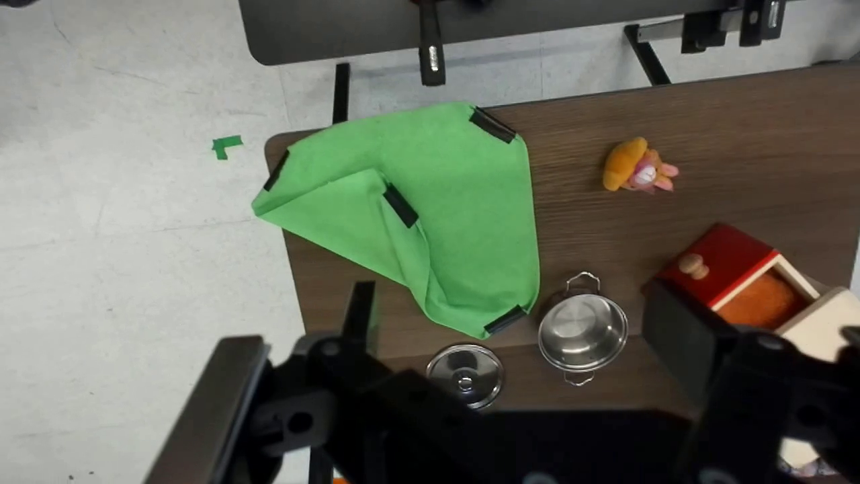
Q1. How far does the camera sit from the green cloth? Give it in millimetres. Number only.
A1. 514

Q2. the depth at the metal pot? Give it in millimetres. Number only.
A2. 574

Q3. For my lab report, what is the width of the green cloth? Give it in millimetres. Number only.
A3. 270

